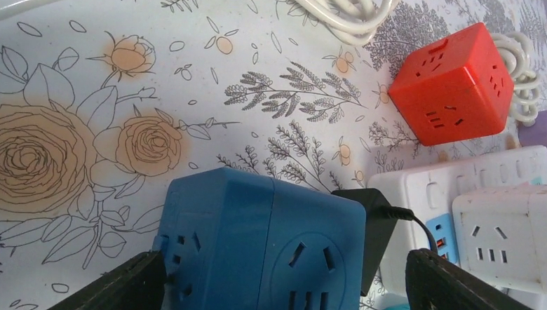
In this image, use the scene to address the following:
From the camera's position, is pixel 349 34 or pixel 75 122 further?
pixel 349 34

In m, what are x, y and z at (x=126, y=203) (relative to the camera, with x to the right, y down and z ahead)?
(-0.059, 0.020, 0.122)

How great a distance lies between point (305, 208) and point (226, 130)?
2.87 inches

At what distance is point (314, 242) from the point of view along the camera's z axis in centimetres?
9.4

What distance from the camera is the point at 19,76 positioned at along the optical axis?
10.9 cm

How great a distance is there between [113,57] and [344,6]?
0.461 ft

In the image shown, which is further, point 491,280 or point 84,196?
point 491,280

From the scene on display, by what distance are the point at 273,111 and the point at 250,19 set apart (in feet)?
0.175

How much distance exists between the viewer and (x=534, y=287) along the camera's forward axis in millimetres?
168

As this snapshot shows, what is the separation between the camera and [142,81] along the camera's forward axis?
0.133 m

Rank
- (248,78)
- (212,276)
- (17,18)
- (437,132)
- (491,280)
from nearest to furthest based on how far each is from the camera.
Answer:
(212,276), (17,18), (248,78), (491,280), (437,132)

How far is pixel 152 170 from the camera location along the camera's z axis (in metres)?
0.130

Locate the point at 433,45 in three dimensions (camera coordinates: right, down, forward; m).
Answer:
(0.123, -0.084, 0.231)

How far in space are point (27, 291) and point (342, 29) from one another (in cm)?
19.8

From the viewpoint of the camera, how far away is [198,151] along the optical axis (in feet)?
0.466

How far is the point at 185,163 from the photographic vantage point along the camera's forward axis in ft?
0.452

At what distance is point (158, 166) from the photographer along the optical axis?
131 millimetres

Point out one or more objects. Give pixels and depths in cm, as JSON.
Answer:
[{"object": "plug", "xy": [376, 227], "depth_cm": 15.3}, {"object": "blue socket cube", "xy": [260, 249], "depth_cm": 8.4}]
